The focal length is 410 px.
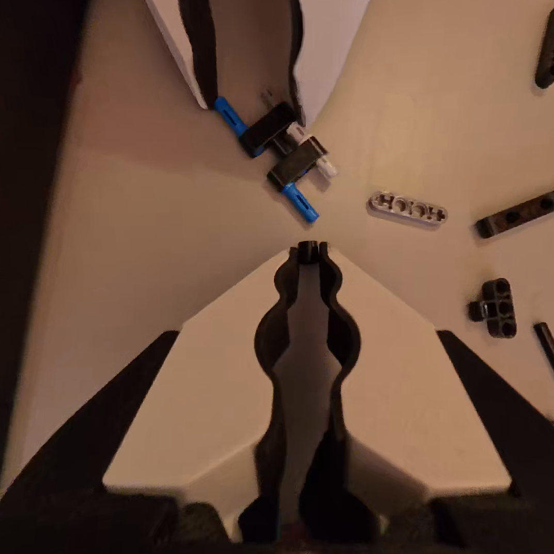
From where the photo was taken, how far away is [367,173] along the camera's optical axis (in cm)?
16.3

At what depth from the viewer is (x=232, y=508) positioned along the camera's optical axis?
0.231ft

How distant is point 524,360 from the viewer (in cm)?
15.7

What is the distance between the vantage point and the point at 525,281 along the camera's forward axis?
161 millimetres

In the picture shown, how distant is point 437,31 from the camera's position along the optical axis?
6.79 inches

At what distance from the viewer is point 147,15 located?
164mm

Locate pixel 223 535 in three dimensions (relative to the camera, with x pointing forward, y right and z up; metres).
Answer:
(0.057, -0.007, -0.036)

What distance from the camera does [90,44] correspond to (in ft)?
0.529

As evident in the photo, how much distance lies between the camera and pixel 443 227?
0.162m

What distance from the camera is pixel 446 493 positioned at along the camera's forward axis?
0.060 metres

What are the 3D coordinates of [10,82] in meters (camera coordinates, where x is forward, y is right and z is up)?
(0.140, -0.082, 0.061)
